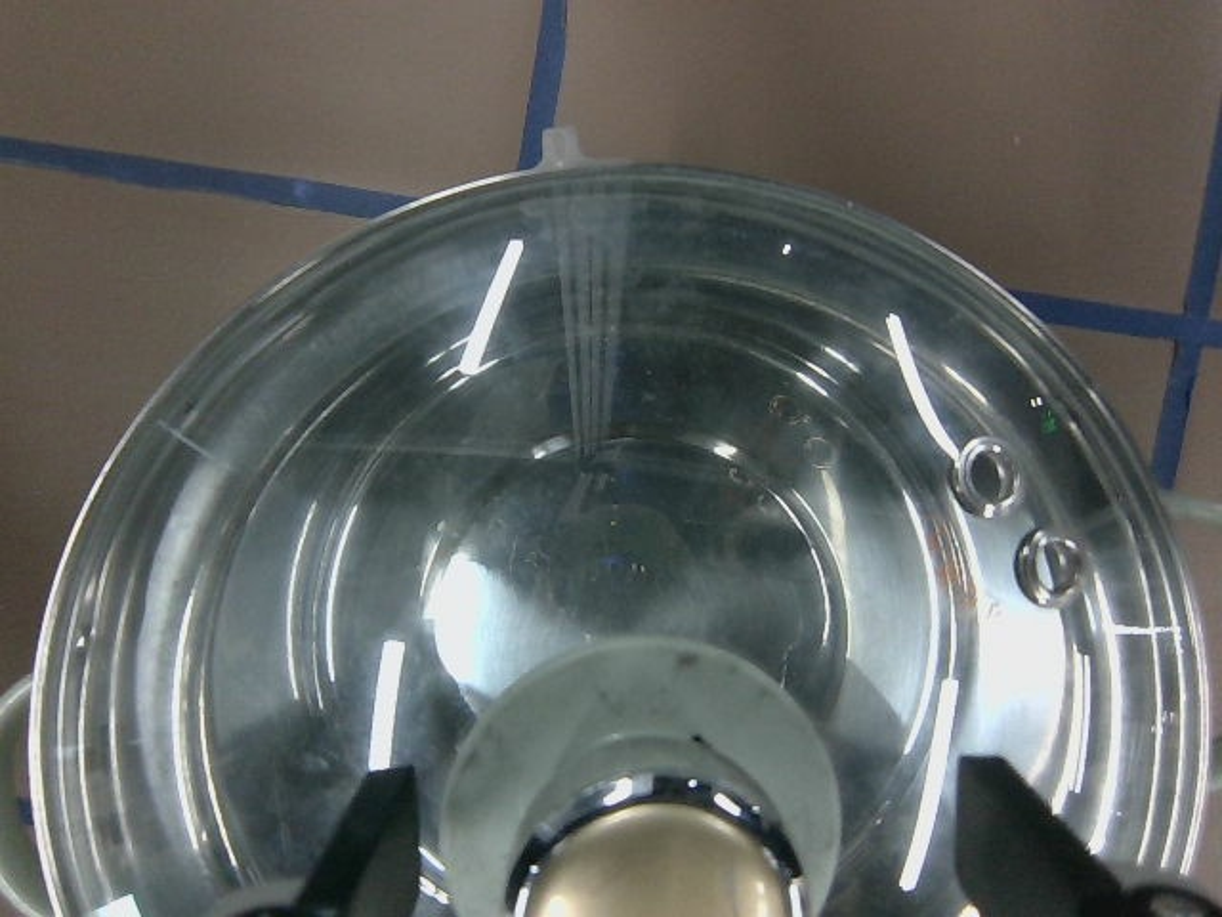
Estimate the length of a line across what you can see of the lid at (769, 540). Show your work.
Actual size ≈ 22.1 cm
Edge pixels: (70, 542), (1168, 539)
Apparent size = √((1168 - 70)² + (542 - 539)²) = 1098 px
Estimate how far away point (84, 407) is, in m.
0.314
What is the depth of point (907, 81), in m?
0.307
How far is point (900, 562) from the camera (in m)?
0.259
